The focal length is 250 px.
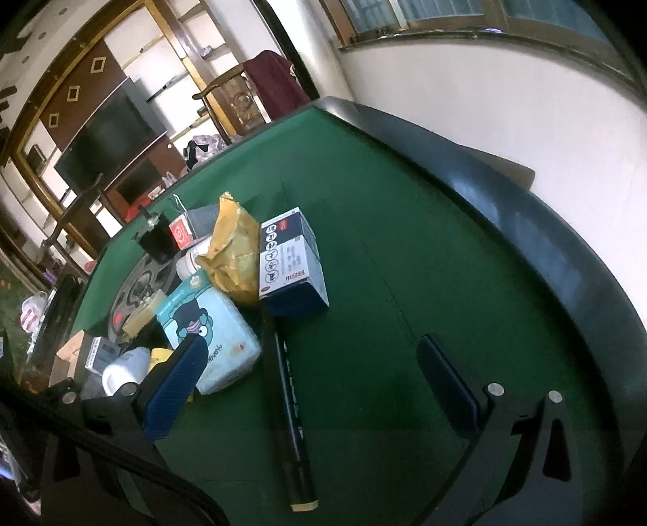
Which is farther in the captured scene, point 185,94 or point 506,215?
point 185,94

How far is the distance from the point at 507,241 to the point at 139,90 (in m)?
2.29

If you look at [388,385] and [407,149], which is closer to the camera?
[388,385]

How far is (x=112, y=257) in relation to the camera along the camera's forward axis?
0.52 metres

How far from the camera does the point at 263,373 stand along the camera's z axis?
0.15 metres

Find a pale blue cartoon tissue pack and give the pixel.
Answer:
[210,336]

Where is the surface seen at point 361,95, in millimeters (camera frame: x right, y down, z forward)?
(360, -1240, 1485)

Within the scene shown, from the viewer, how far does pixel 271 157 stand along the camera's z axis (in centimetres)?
39.1

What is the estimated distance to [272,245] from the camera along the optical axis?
17.1 cm

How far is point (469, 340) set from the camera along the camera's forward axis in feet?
0.36

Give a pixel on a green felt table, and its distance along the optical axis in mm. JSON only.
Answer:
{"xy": [404, 251], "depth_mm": 165}

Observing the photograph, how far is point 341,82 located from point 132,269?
5.756ft

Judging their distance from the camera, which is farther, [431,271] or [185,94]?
[185,94]

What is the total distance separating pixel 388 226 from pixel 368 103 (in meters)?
1.74

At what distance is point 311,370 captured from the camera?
0.459ft

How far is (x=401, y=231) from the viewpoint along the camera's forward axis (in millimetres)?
178

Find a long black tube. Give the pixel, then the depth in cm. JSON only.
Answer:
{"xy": [289, 401], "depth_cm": 12.5}

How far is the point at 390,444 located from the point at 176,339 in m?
0.14

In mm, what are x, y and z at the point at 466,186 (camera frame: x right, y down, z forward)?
(127, -65, 169)

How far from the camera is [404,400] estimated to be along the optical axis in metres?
0.11
